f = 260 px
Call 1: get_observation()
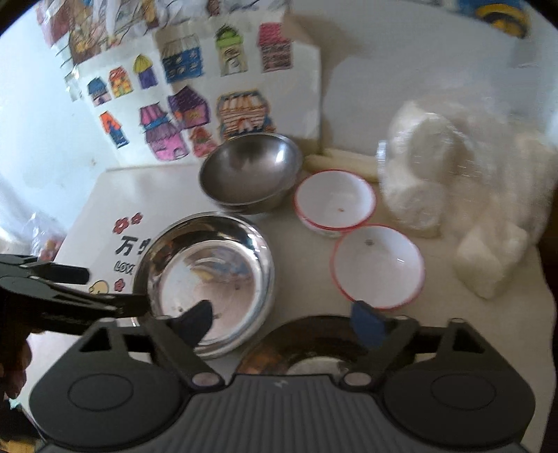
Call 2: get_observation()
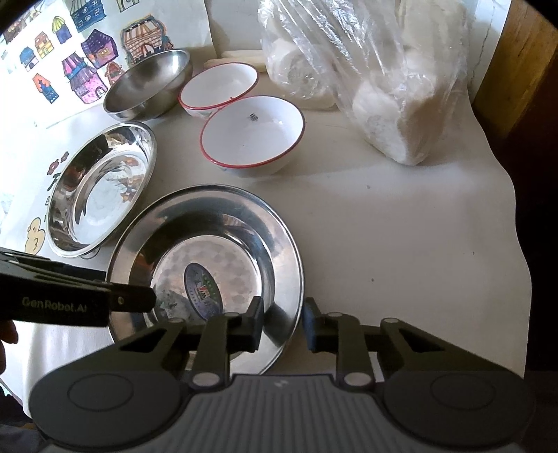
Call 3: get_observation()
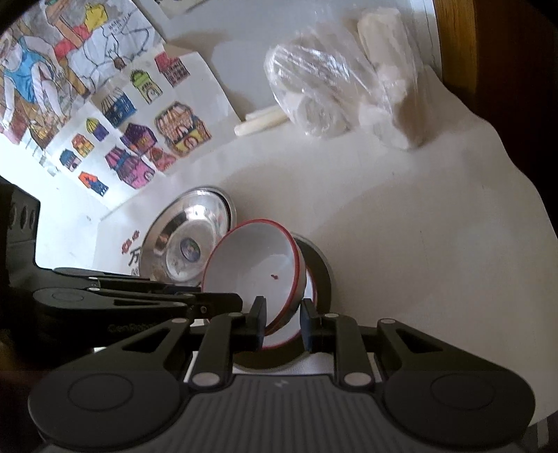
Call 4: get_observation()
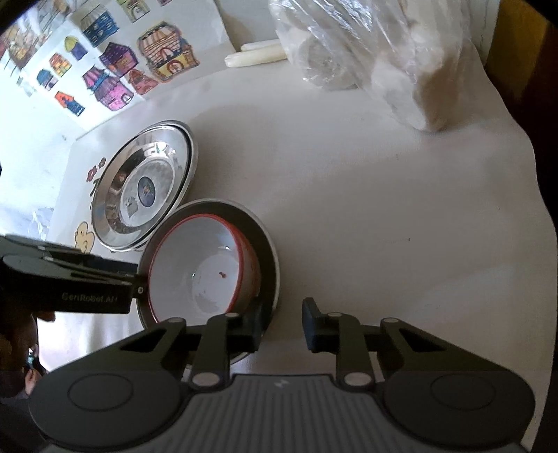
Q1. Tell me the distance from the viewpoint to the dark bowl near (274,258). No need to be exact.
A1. 14 cm

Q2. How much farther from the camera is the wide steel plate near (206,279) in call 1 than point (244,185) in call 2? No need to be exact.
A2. 5 cm

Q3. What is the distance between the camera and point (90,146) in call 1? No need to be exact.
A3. 39 cm

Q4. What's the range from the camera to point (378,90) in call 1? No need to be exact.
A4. 25 cm

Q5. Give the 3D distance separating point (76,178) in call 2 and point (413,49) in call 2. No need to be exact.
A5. 37 cm

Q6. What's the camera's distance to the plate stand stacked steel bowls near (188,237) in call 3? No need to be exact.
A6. 35 cm

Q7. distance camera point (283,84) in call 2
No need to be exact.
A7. 22 cm

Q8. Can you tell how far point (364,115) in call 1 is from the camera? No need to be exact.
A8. 28 cm

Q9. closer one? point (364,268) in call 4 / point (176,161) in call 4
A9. Point (364,268) in call 4

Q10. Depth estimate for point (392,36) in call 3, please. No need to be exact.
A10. 20 cm

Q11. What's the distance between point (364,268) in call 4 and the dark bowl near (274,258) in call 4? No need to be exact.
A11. 9 cm

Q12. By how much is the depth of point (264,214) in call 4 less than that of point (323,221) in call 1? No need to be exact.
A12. 6 cm

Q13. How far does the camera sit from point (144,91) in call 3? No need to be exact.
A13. 32 cm

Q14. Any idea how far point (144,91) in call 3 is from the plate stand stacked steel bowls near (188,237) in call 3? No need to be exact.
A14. 25 cm

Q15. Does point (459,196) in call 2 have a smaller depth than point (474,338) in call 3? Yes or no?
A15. No

